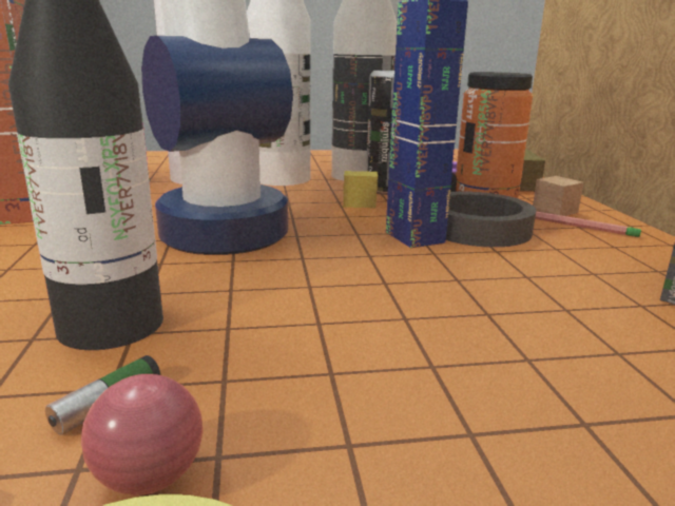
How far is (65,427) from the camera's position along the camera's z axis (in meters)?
0.23

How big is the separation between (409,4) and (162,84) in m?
0.20

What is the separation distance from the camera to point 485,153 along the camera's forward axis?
55.0 cm

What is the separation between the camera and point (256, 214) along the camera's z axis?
16.98 inches

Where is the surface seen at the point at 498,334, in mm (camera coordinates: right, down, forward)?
(96, 49, 322)

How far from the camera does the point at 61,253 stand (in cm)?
27.6

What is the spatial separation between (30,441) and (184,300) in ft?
0.46

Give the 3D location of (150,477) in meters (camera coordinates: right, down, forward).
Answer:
(-0.064, 0.077, 0.185)

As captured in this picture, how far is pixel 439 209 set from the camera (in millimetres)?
455

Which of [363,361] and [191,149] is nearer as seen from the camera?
[363,361]

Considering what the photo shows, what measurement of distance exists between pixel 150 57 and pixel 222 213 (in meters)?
0.13

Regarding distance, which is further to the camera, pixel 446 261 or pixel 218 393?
pixel 446 261

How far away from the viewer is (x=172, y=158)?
2.124 feet

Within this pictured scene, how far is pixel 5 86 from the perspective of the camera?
459 millimetres

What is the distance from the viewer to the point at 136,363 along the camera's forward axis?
10.22 inches

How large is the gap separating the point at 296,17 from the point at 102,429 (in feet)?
1.71

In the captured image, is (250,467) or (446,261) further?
(446,261)
